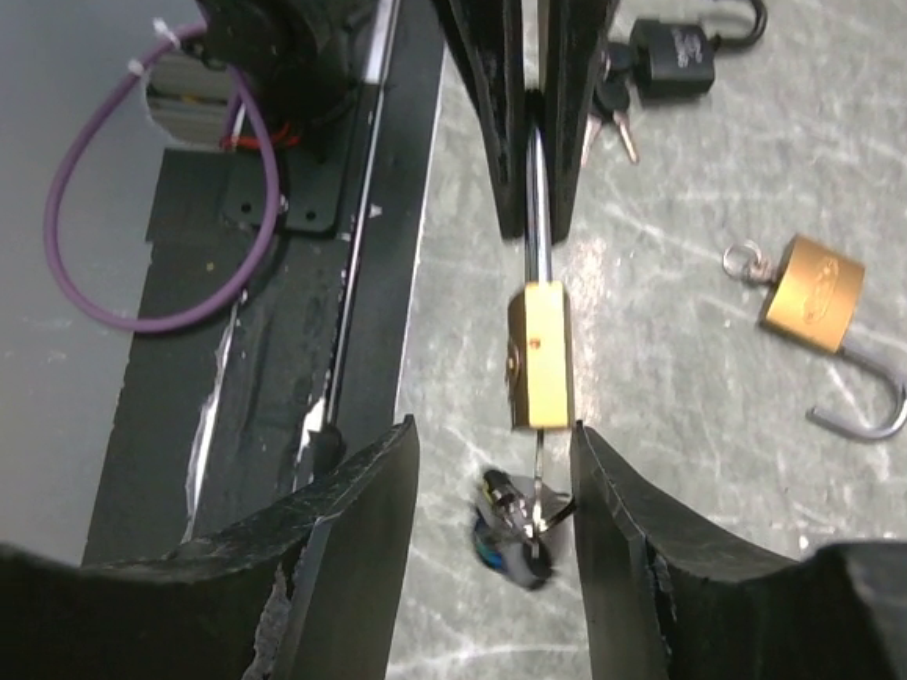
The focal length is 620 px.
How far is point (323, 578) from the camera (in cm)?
8.0
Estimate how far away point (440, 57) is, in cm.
43.4
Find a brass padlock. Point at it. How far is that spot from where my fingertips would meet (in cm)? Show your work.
Where the fingertips would meet: at (490, 441), depth ≈ 14.9 cm
Brass padlock: at (541, 376), depth ≈ 11.0 cm
Ahead = object depth − fingertip depth = 11.0 − 14.9 = -3.9 cm
Right of the fingertips ≈ 1.0 cm
Down from the fingertips ≈ -1.6 cm
Distance = √(ahead² + right² + down²) = √((-3.9)² + 1.0² + (-1.6)²) = 4.3 cm
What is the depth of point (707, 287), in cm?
40.5
